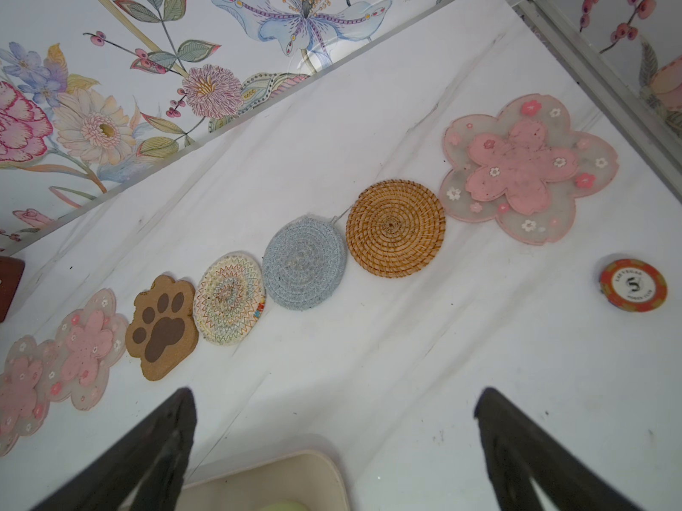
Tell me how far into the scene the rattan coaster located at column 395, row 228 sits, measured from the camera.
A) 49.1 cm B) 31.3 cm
B)
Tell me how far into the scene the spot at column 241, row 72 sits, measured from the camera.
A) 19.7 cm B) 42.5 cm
B)
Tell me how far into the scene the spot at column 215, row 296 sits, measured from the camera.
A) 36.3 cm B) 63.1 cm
A)
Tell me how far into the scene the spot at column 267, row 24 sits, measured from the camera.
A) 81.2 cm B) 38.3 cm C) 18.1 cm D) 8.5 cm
B)
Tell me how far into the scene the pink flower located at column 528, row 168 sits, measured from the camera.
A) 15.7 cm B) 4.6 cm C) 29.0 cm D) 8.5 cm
C)
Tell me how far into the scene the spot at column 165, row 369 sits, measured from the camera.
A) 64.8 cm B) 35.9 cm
B)
